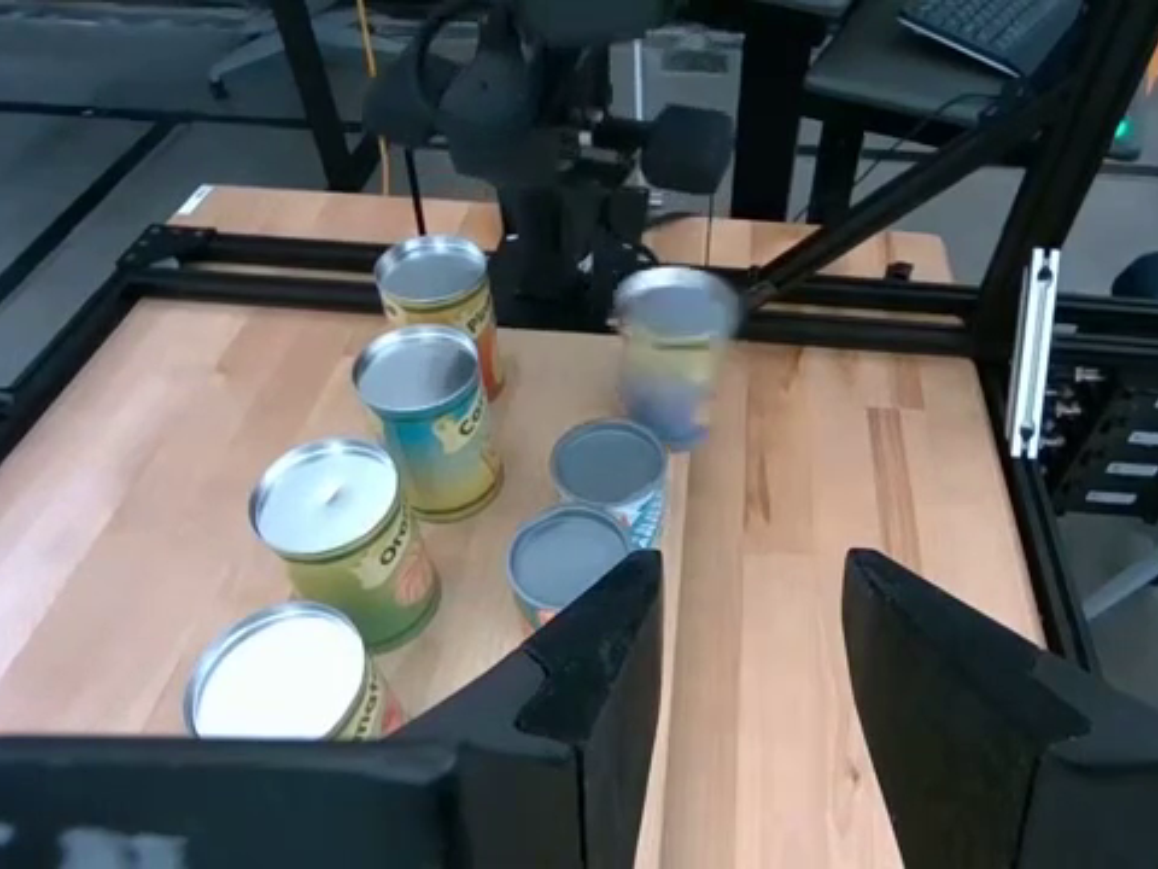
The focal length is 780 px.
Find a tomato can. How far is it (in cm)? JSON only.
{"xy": [416, 365], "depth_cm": 42.4}
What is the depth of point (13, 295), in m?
1.934
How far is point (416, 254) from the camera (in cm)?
48.6
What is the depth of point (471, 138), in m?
0.369
